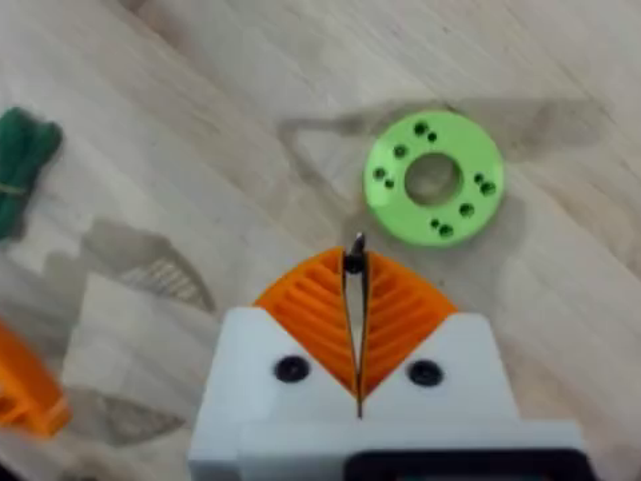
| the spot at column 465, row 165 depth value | 302 mm |
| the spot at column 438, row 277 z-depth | 343 mm |
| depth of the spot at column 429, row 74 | 310 mm |
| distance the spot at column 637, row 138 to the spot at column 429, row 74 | 142 mm |
